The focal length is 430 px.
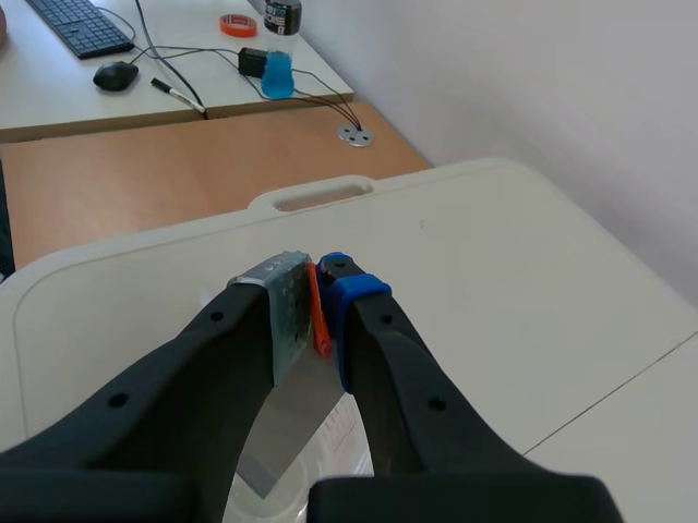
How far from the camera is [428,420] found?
62mm

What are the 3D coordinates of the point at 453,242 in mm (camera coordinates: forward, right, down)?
(408, 93, -16)

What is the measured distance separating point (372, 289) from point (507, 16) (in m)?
0.68

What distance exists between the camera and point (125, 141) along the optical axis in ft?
2.44

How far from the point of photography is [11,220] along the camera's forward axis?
0.60 meters

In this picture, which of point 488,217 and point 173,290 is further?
point 488,217

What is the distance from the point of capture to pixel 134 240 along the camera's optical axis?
32.9 cm

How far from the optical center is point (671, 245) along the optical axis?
0.54 m

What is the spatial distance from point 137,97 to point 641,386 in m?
0.88

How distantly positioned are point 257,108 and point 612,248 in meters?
0.70

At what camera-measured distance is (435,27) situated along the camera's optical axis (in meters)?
0.75

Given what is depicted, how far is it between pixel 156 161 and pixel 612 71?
698 millimetres

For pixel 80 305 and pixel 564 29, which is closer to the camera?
pixel 80 305

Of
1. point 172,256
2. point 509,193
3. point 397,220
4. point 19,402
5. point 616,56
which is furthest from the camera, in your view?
point 616,56

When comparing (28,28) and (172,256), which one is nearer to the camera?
(172,256)

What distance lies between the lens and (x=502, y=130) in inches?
27.61

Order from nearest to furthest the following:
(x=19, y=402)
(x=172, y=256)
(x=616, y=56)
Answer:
(x=19, y=402) < (x=172, y=256) < (x=616, y=56)

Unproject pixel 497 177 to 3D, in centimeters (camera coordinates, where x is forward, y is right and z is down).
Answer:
(49.2, 16.4, -9.5)

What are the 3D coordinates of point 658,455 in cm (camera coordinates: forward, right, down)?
(30.7, 22.1, 14.4)

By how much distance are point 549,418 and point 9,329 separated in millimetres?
372

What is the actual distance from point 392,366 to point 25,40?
3.624 feet

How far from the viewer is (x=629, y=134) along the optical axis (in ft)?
1.78

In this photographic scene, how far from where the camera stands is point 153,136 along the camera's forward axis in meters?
0.76
